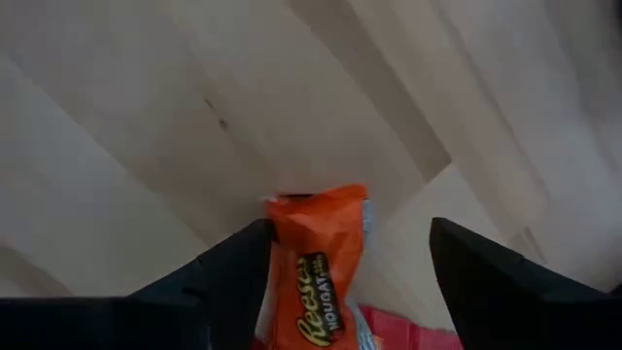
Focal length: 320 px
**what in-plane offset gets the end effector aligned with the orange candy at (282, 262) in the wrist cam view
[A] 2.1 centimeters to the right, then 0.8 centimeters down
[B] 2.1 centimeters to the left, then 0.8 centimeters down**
B

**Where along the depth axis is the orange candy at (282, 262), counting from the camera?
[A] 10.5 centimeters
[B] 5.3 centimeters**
A

